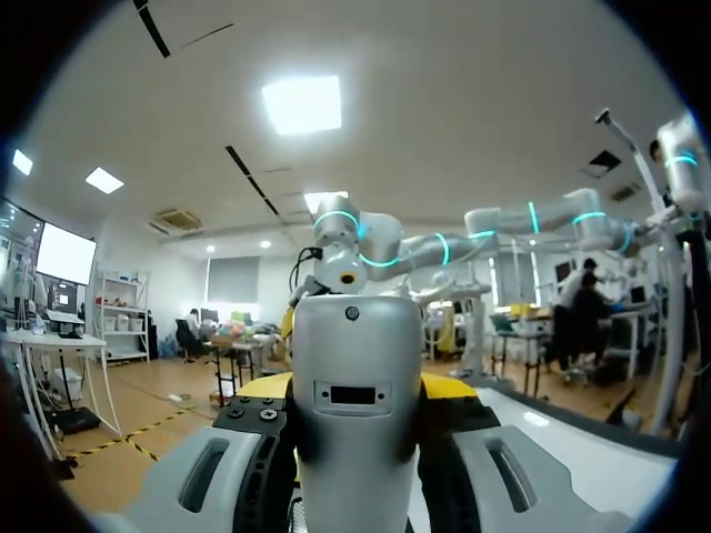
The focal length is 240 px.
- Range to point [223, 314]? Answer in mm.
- 4530 mm
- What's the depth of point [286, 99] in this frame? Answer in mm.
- 1368 mm
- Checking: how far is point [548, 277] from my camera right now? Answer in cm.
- 414.8 cm
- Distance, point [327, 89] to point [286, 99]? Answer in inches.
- 12.8 in
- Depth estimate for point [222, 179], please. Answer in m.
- 2.390 m
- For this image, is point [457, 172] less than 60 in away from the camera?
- No
